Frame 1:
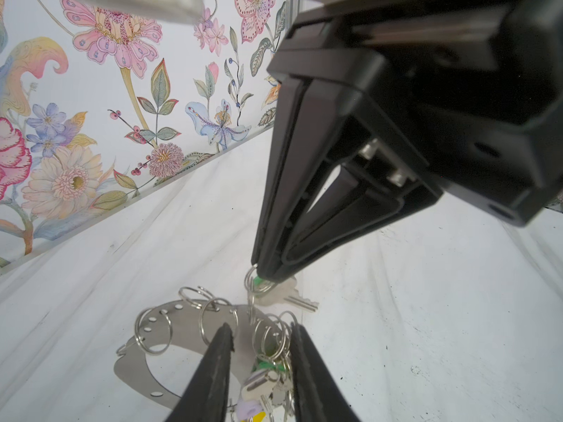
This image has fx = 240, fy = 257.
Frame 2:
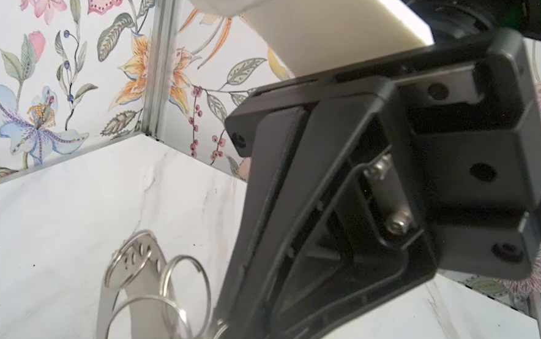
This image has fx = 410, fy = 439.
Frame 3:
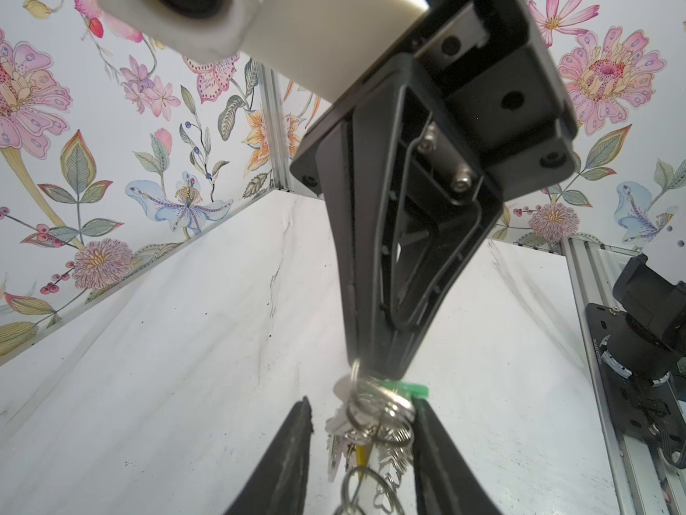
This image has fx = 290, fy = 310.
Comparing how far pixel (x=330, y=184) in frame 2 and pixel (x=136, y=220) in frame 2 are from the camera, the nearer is pixel (x=330, y=184) in frame 2.
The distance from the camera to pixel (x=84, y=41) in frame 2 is sixty-six centimetres.
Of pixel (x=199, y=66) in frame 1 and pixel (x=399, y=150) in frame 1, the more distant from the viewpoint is pixel (x=199, y=66) in frame 1.
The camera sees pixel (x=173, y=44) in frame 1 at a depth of forty-five centimetres.
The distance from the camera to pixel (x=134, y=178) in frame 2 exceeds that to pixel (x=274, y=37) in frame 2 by fifty-one centimetres.
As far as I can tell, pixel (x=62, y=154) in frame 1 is thirty-eight centimetres from the camera.
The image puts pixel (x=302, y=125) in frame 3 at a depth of seventy-seven centimetres.
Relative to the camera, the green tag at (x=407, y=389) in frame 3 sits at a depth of nine centimetres.
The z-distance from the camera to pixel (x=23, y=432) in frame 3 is thirty-five centimetres.
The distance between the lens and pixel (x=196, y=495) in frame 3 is twenty-nine centimetres.
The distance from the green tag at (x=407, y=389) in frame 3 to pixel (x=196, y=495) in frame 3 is thirty-one centimetres.
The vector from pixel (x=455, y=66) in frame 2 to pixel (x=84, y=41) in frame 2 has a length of sixty-seven centimetres.
